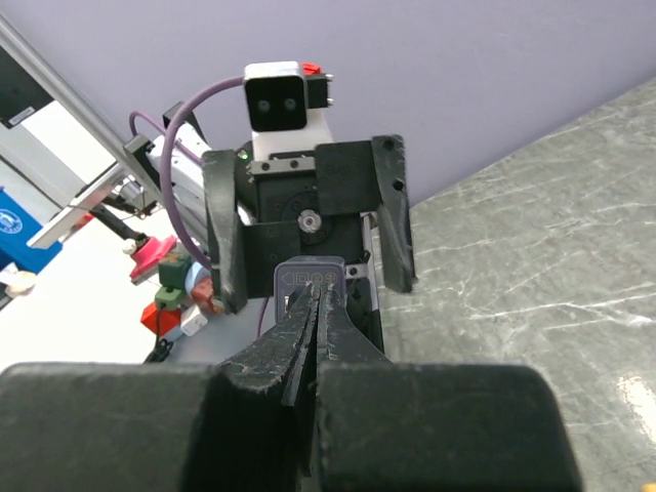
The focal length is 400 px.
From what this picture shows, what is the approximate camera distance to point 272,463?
6.1 cm

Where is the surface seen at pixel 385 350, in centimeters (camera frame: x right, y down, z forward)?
(6.6, 13.9, 52.7)

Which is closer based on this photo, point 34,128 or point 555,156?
point 555,156

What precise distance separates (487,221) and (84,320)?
1762mm

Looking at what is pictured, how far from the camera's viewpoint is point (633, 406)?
325 millimetres

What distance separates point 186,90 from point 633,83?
2.474 ft

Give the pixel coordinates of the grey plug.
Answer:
[309, 280]

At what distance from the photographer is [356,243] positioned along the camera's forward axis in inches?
11.50

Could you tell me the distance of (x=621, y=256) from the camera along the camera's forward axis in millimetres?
430

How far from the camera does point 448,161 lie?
758 millimetres

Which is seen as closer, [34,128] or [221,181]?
[221,181]

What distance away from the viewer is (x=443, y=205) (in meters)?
0.699

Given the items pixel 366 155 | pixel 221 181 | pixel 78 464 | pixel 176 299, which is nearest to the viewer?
pixel 78 464

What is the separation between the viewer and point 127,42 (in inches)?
24.67

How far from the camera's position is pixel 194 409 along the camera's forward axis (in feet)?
0.109

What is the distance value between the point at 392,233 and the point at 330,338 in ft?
0.442

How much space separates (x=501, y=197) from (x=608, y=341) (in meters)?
0.298

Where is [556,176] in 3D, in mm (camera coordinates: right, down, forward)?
(322, -98, 585)
